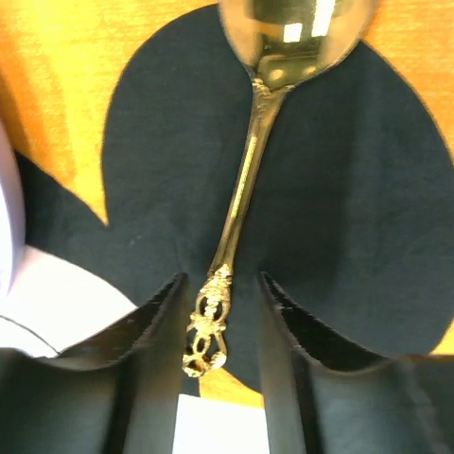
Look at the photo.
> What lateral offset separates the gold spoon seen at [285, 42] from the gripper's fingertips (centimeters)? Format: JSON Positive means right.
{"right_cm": 2.0}
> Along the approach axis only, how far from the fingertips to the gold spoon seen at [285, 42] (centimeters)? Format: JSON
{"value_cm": 2.8}
